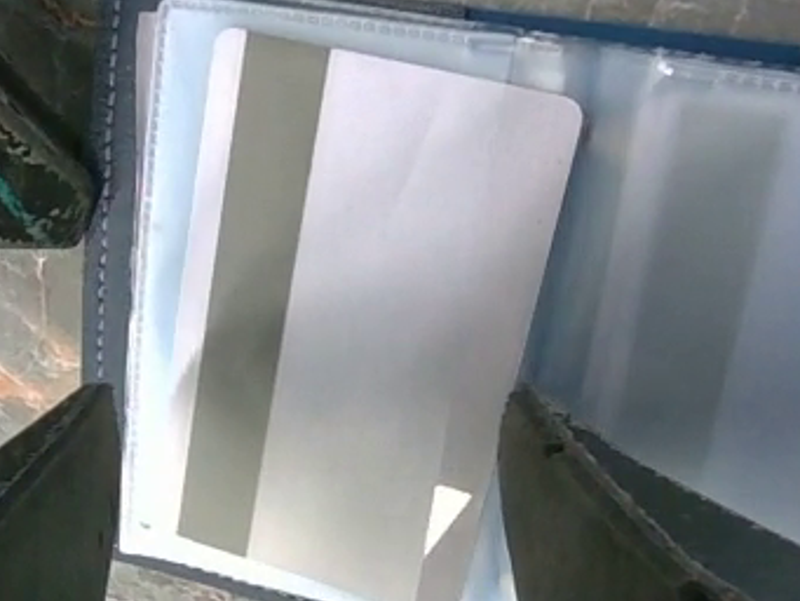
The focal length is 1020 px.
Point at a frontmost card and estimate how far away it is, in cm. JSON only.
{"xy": [383, 170], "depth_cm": 15.2}
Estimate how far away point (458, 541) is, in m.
0.16
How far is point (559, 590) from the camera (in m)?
0.11
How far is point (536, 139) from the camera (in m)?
0.14
